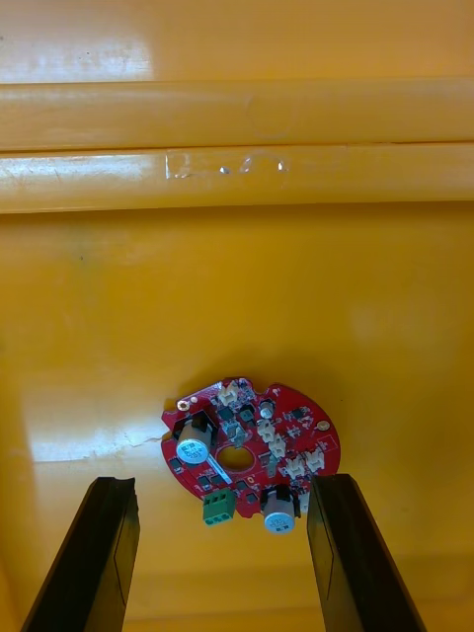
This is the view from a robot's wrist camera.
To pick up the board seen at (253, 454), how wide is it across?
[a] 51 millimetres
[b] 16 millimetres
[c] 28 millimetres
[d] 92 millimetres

d

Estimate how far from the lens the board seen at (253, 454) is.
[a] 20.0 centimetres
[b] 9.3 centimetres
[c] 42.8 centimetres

a

